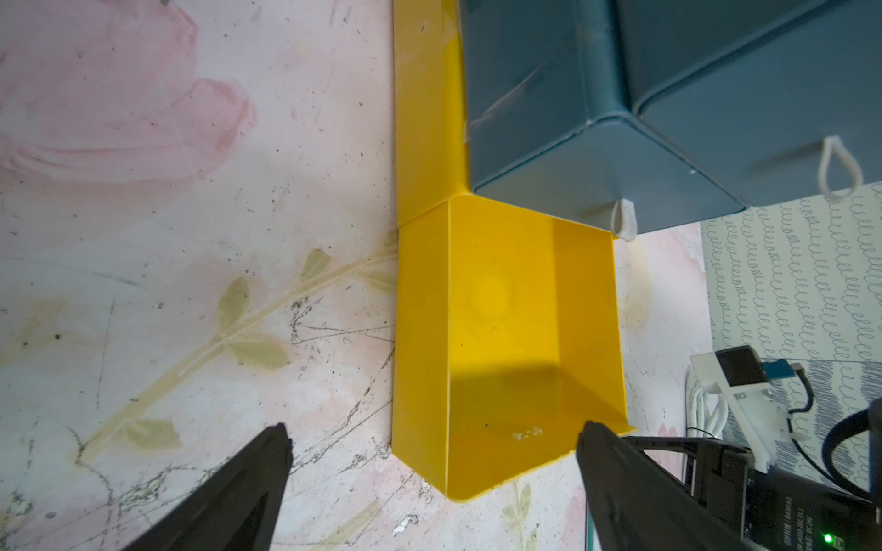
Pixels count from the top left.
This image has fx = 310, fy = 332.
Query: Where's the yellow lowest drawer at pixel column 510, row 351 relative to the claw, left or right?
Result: right
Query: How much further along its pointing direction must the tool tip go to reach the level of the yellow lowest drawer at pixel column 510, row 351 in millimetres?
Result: roughly 143 mm
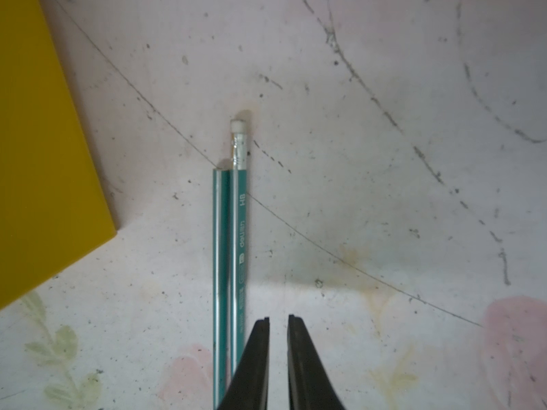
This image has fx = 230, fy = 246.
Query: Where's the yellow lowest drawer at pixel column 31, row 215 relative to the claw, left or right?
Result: left
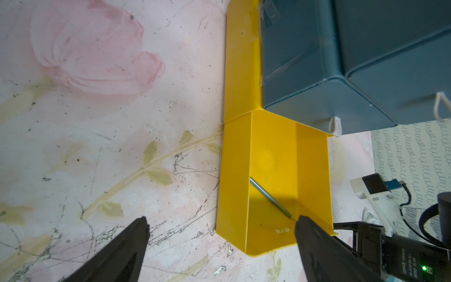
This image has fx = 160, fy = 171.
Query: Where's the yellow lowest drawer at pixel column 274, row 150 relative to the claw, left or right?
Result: right
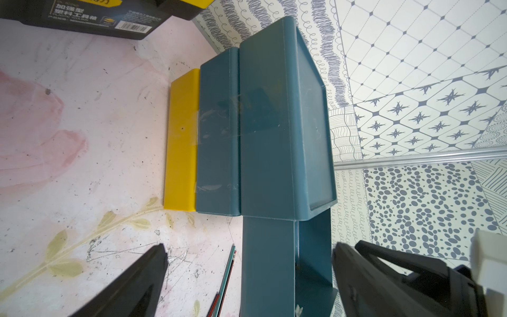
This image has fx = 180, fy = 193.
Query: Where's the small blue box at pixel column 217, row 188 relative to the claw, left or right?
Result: left
